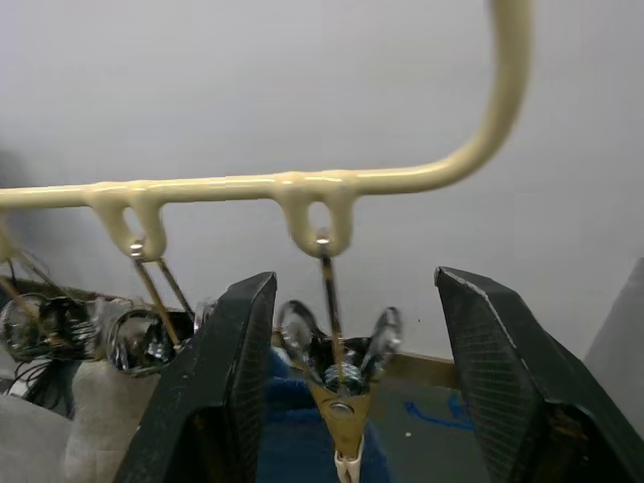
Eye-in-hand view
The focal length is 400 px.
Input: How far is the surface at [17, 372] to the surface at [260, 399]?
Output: about 47.3 in
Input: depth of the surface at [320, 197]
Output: about 4.4 in
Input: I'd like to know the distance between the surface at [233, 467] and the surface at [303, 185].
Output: about 2.7 in
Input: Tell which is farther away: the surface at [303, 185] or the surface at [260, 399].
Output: the surface at [303, 185]
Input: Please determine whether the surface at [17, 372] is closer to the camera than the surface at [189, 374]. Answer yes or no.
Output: no
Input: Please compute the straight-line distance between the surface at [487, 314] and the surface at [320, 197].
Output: about 2.2 in
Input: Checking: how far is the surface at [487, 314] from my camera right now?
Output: about 3.0 in
